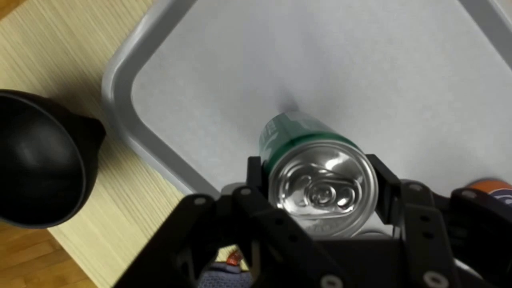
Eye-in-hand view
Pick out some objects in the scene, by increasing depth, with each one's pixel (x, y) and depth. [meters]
1. gray tray: [419, 86], 0.252 m
2. black bowl: [49, 152], 0.289 m

